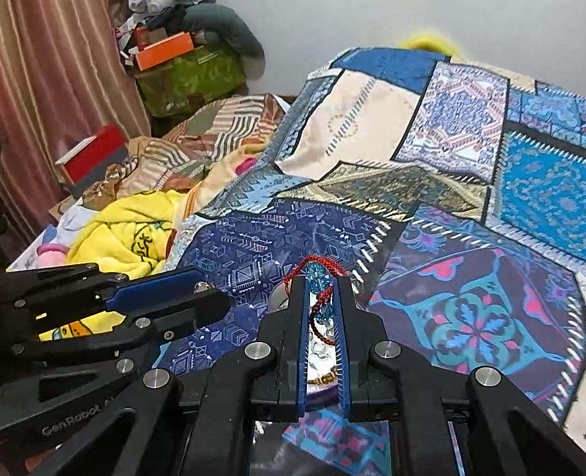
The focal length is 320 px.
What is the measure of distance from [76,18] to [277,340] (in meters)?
1.988

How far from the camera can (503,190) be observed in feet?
1.314

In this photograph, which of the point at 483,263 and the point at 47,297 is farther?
the point at 483,263

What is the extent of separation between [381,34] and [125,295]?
4.715 ft

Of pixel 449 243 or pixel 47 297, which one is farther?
pixel 449 243

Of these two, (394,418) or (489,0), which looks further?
(489,0)

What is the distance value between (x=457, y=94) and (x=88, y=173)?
1.192 meters

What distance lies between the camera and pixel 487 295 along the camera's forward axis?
0.744ft

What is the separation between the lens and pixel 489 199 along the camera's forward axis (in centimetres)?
35.3

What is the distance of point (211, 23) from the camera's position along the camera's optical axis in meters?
1.269

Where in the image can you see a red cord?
[325, 297]

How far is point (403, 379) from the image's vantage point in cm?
6.8

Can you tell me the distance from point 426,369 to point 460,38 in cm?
139.0

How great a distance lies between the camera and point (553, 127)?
0.427m

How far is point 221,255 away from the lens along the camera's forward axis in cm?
32.6

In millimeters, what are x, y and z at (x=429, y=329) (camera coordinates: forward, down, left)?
(225, 72, -103)

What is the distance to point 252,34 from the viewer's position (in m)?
1.394

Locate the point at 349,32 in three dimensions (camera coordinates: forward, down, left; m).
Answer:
(1.228, -0.918, -0.245)
